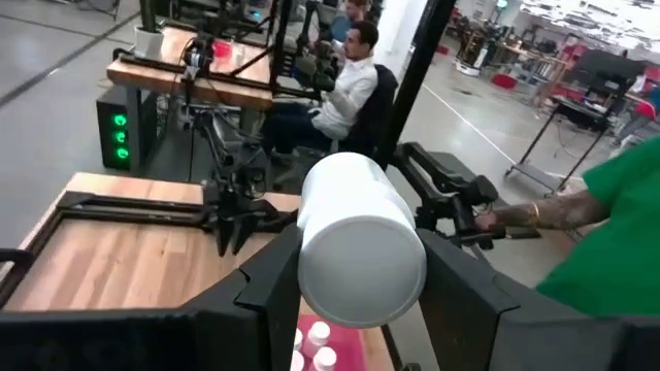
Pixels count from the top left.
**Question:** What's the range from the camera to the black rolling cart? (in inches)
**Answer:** 148.1

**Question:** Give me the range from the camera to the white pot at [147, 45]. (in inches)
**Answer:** 69.0

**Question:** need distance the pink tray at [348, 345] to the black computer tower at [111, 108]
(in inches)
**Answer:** 84.2

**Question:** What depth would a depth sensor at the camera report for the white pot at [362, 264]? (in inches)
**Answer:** 3.6

